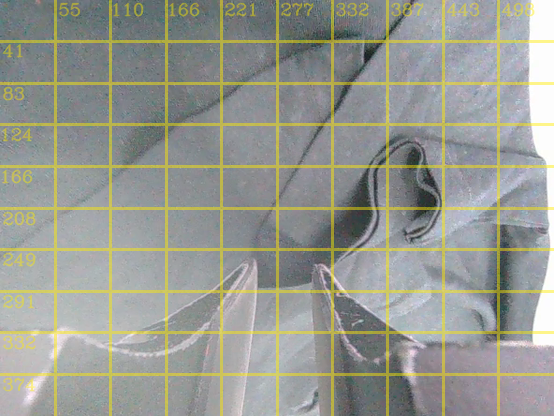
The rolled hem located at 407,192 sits 6.5 cm from the gripper's fingertips.
